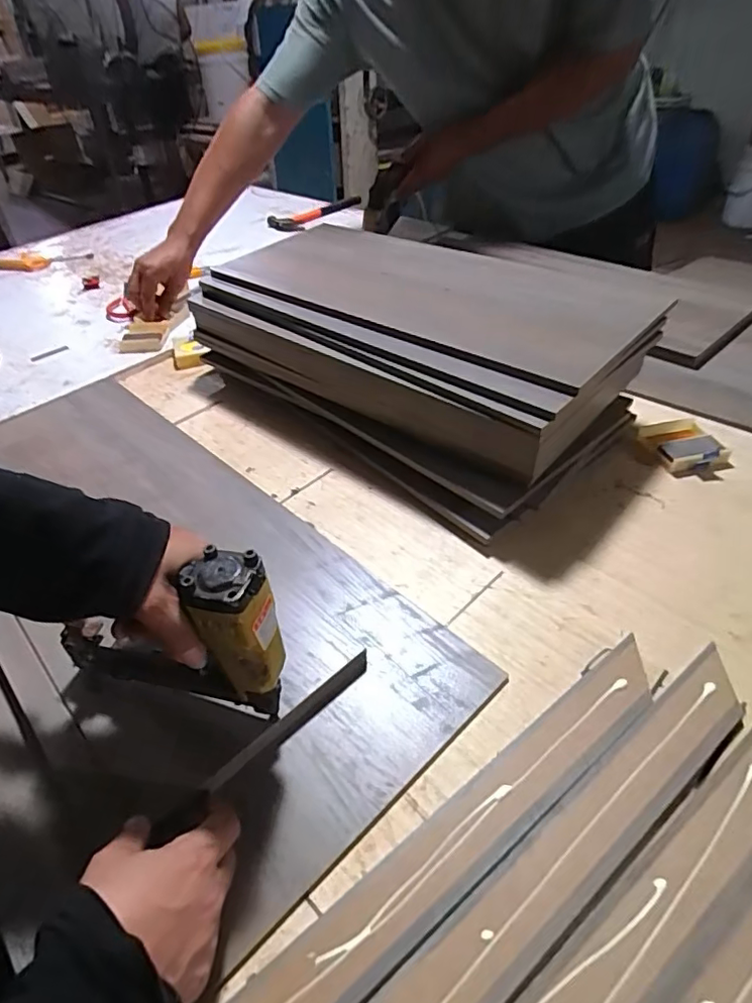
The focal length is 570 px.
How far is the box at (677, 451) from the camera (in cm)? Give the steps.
Opposite edges: (637, 428), (730, 465)
True size: about 11.2 cm
Apparent size = sqrt((730 - 637)^2 + (465 - 428)^2) = 100 px
Depth = focal length * true size / apparent size = 570 * 11.2 / 100 = 63.8 cm
